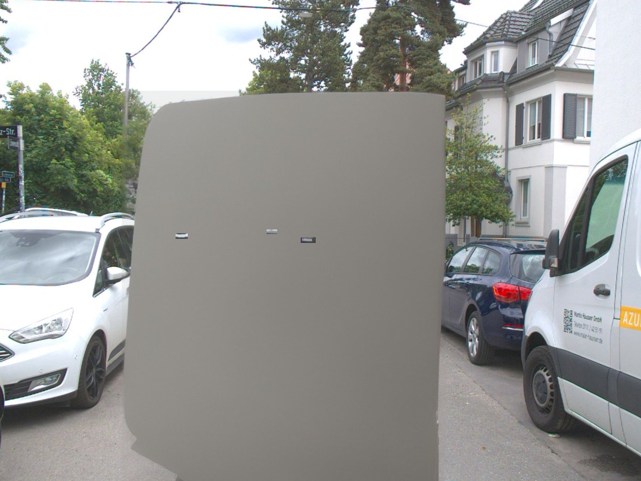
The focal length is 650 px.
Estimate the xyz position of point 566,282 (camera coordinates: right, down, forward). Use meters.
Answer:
(1.92, 0.31, 5.12)

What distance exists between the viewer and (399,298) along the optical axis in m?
15.4

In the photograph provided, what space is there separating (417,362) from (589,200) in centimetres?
354

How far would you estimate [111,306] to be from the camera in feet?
20.5

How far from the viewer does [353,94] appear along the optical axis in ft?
106

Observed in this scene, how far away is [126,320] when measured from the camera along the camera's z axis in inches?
267

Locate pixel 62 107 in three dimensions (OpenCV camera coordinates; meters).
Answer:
(-10.84, -5.32, 27.32)

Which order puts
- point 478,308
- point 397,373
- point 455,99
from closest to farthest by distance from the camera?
point 397,373, point 478,308, point 455,99

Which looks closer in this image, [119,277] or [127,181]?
[119,277]

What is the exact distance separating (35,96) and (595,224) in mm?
27154

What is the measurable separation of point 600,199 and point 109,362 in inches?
176

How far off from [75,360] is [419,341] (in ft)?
18.1

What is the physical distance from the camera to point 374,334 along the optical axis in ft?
33.3

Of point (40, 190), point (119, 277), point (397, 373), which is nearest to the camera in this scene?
point (119, 277)

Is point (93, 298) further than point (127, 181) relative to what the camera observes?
No

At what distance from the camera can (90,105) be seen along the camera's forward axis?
64629 millimetres

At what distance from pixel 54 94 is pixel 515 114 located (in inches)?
816

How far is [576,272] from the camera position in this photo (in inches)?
199

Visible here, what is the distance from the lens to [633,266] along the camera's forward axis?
410cm

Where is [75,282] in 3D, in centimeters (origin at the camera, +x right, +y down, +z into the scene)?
(-225, 37, 599)

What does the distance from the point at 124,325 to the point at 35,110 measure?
2333 cm

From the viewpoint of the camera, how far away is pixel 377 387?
666 cm
